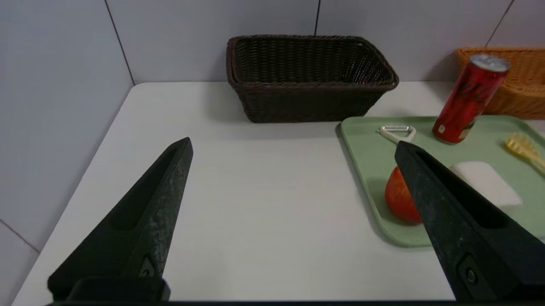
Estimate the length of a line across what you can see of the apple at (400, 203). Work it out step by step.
True size ≈ 6.6 cm
Endpoints: (389, 177), (409, 224)
Apparent size = √((409 - 389)² + (224 - 177)²) = 51 px
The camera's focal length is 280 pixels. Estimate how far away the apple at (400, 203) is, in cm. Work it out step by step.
Distance from the camera = focal length · true size / apparent size = 280 · 6.6 / 51 = 36.2 cm
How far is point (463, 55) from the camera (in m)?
0.590
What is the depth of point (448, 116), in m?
0.474
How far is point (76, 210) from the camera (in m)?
0.372
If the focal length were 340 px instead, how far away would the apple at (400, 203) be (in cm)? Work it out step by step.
Distance from the camera = focal length · true size / apparent size = 340 · 6.6 / 51 = 44.0 cm
